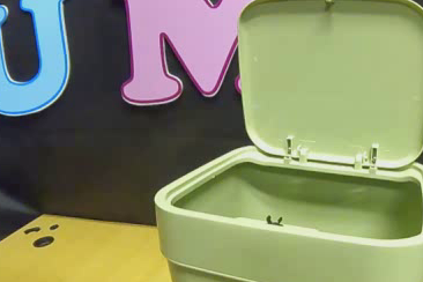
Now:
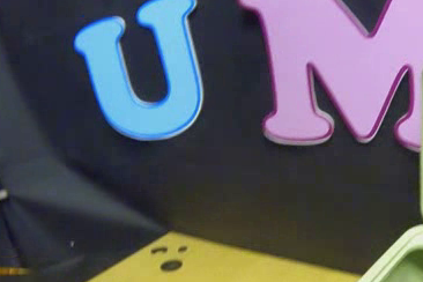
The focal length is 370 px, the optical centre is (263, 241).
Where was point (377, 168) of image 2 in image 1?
[222, 121]
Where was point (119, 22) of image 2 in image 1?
[3, 9]
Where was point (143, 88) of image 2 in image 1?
[18, 68]
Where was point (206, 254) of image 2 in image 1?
[76, 229]
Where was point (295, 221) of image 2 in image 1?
[152, 184]
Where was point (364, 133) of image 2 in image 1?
[209, 89]
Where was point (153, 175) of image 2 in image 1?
[23, 153]
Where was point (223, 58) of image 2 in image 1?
[90, 37]
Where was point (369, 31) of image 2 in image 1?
[214, 3]
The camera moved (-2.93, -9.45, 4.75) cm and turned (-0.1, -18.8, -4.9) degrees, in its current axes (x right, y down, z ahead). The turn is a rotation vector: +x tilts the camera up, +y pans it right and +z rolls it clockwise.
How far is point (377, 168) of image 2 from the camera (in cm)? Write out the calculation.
Same point in image 1: (222, 121)
Lens distortion: too large to triangulate
Estimated depth ≈ 50.3 cm
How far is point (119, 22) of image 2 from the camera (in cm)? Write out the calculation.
Same point in image 1: (3, 9)
Lens distortion: too large to triangulate
Estimated depth ≈ 48.1 cm
